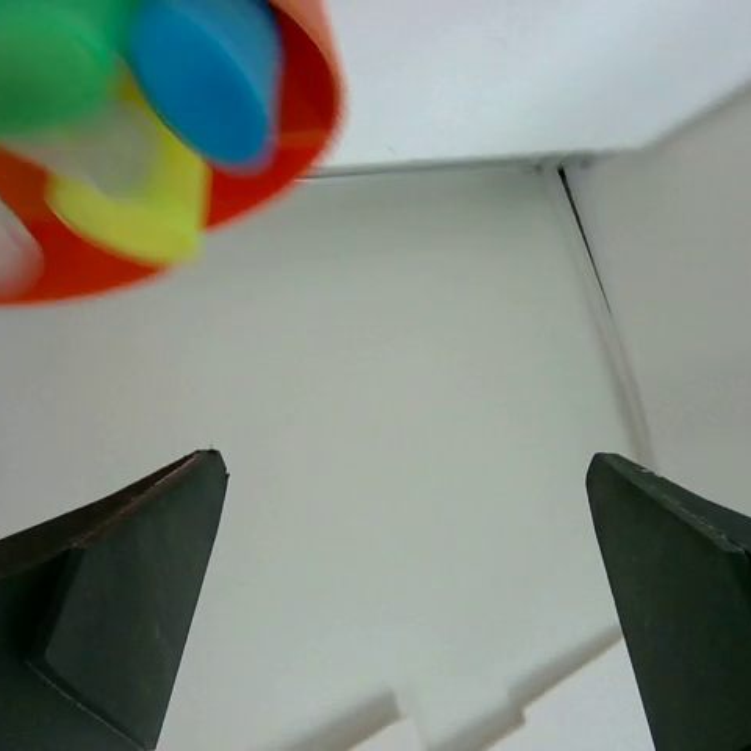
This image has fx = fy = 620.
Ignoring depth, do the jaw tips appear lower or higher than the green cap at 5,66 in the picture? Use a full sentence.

In the picture, the jaw tips appear lower than the green cap at 5,66.

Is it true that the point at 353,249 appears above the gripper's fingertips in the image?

Yes.

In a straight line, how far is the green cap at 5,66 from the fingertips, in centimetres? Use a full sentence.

Right now, the green cap at 5,66 is 10.6cm from the gripper tips.

